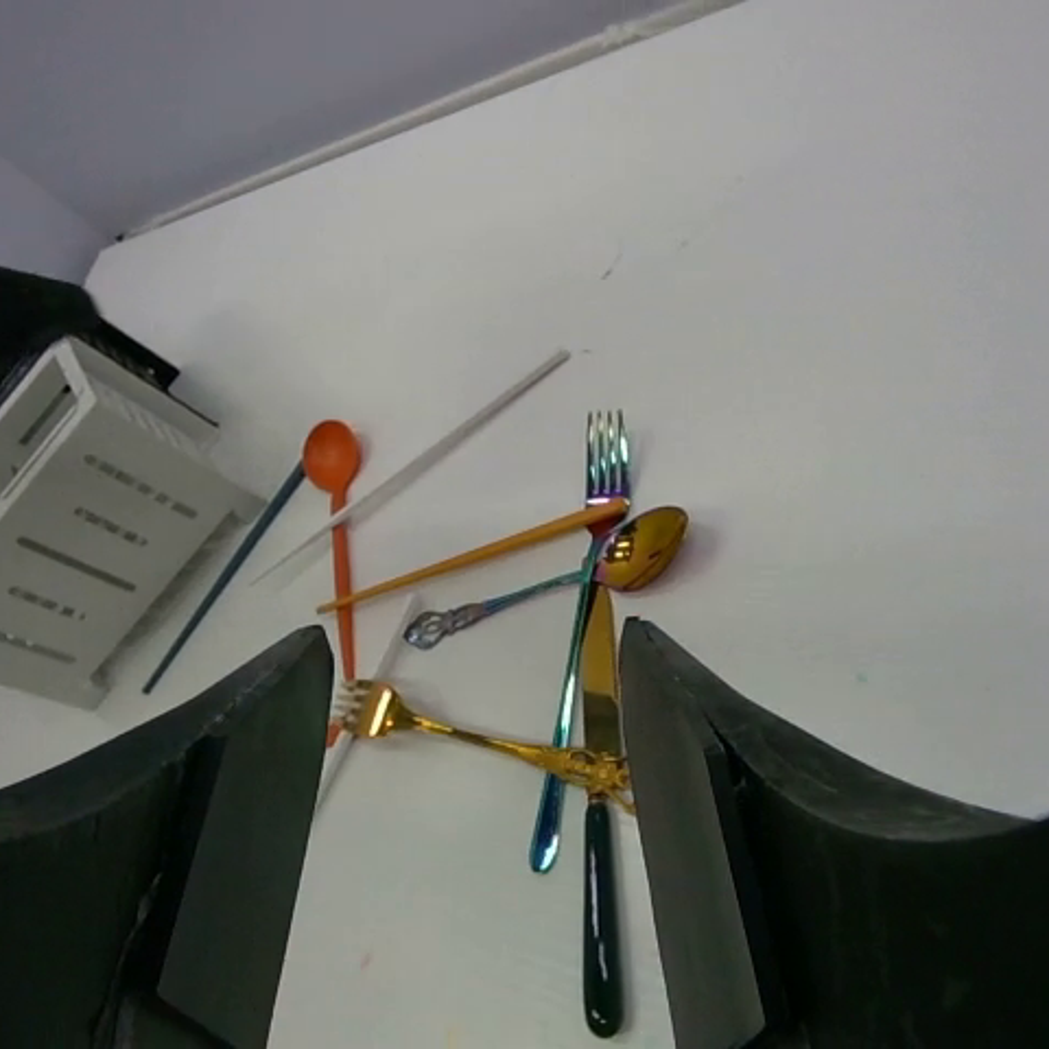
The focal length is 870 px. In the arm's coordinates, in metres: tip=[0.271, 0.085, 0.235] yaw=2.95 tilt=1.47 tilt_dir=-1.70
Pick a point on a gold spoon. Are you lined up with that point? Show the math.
Gold spoon: pixel (639, 551)
Going straight down, the gripper lands at: (821, 868)
Offset right in the image ≈ -0.045 m
Offset up in the image ≈ 0.133 m
Image right, in the arm's axes = (cos(yaw), sin(yaw)) = (cos(2.95), sin(2.95)) = (-0.982, 0.190)
Image up, in the arm's axes = (-sin(yaw), cos(yaw)) = (-0.190, -0.982)
Move = offset right × image right + offset up × image up = -0.045 × (-0.982, 0.190) + 0.133 × (-0.190, -0.982) = (0.019, -0.139) m
Target = tip + move = (0.271, 0.085) + (0.019, -0.139) = (0.290, -0.054) m
Length of the move = √(0.019² + (-0.139)²) = 0.140 m
Lined up (within 0.02 m)? 0.140 ≥ 0.02, so no
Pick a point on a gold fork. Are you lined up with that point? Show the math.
Gold fork: pixel (372, 709)
Going straight down, the gripper lands at: (821, 868)
Offset right in the image ≈ -0.188 m
Offset up in the image ≈ 0.092 m
Image right, in the arm's axes = (cos(yaw), sin(yaw)) = (cos(2.95), sin(2.95)) = (-0.982, 0.190)
Image up, in the arm's axes = (-sin(yaw), cos(yaw)) = (-0.190, -0.982)
Move = offset right × image right + offset up × image up = -0.188 × (-0.982, 0.190) + 0.092 × (-0.190, -0.982) = (0.167, -0.126) m
Target = tip + move = (0.271, 0.085) + (0.167, -0.126) = (0.438, -0.041) m
Length of the move = √(0.167² + (-0.126)²) = 0.209 m
Lined up (within 0.02 m)? 0.209 ≥ 0.02, so no
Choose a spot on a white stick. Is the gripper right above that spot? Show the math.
White stick: pixel (488, 414)
Going straight down, the gripper lands at: (821, 868)
Offset right in the image ≈ -0.129 m
Offset up in the image ≈ 0.257 m
Image right, in the arm's axes = (cos(yaw), sin(yaw)) = (cos(2.95), sin(2.95)) = (-0.982, 0.190)
Image up, in the arm's axes = (-sin(yaw), cos(yaw)) = (-0.190, -0.982)
Move = offset right × image right + offset up × image up = -0.129 × (-0.982, 0.190) + 0.257 × (-0.190, -0.982) = (0.078, -0.277) m
Target = tip + move = (0.271, 0.085) + (0.078, -0.277) = (0.349, -0.192) m
Length of the move = √(0.078² + (-0.277)²) = 0.288 m
Lined up (within 0.02 m)? 0.288 ≥ 0.02, so no
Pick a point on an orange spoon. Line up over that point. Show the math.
Orange spoon: pixel (333, 457)
Going straight down, the gripper lands at: (821, 868)
Offset right in the image ≈ -0.228 m
Offset up in the image ≈ 0.256 m
Image right, in the arm's axes = (cos(yaw), sin(yaw)) = (cos(2.95), sin(2.95)) = (-0.982, 0.190)
Image up, in the arm's axes = (-sin(yaw), cos(yaw)) = (-0.190, -0.982)
Move = offset right × image right + offset up × image up = -0.228 × (-0.982, 0.190) + 0.256 × (-0.190, -0.982) = (0.175, -0.295) m
Target = tip + move = (0.271, 0.085) + (0.175, -0.295) = (0.446, -0.210) m
Length of the move = √(0.175² + (-0.295)²) = 0.343 m
Already lined up (within 0.02 m)? 0.343 ≥ 0.02, so no
